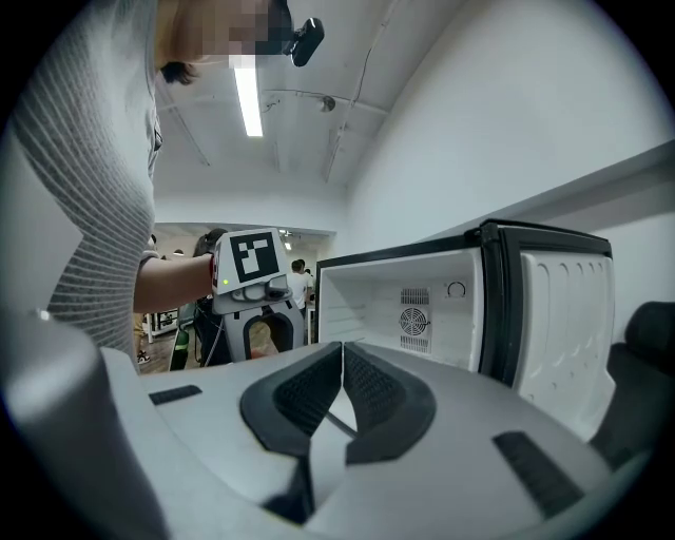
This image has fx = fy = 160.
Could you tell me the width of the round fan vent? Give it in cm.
8.3
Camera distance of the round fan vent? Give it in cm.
42.6
